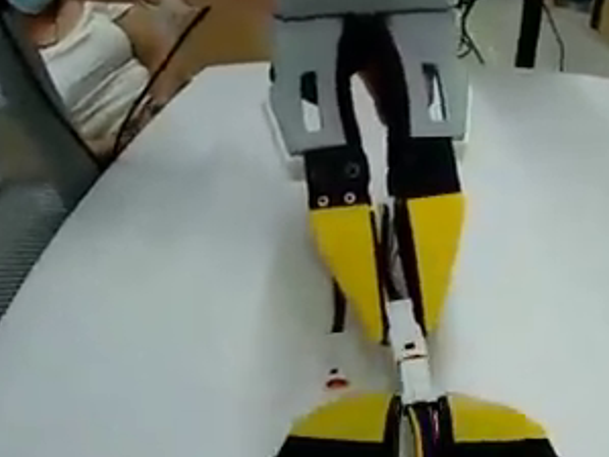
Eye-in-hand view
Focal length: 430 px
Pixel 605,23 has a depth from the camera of 3.562 metres.
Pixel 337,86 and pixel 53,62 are 0.745 metres apart.
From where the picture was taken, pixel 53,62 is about 0.662 metres away.
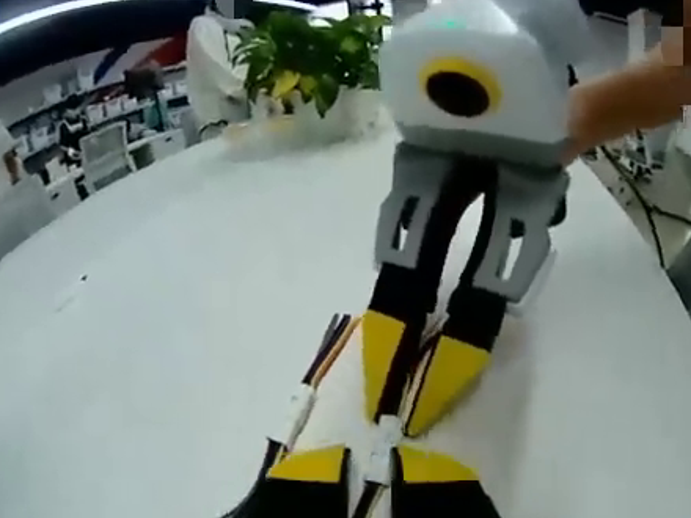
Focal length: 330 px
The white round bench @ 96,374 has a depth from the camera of 0.179 metres.
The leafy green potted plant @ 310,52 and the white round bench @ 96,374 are 0.640 metres apart.
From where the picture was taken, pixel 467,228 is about 0.305 metres away.
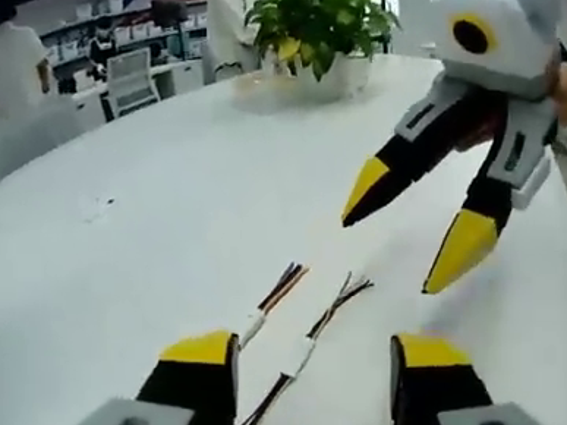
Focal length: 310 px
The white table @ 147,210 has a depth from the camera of 0.397 metres.
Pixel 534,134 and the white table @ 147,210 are 0.426 metres apart.
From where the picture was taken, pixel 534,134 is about 0.127 metres away.
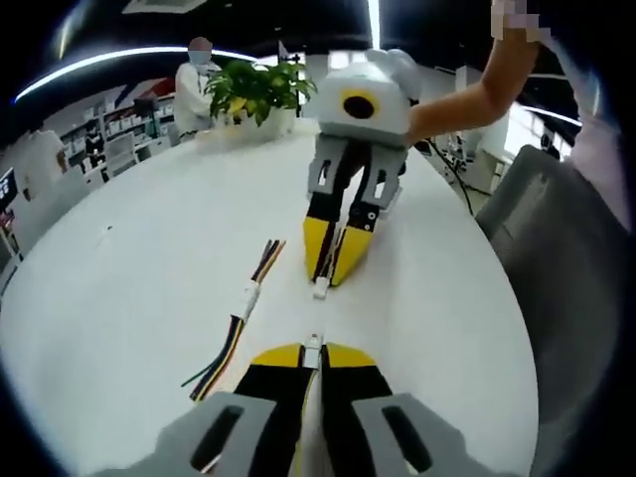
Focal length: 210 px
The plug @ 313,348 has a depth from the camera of 0.121 metres.
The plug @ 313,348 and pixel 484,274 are 0.202 metres apart.
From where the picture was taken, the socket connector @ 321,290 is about 0.162 metres away.
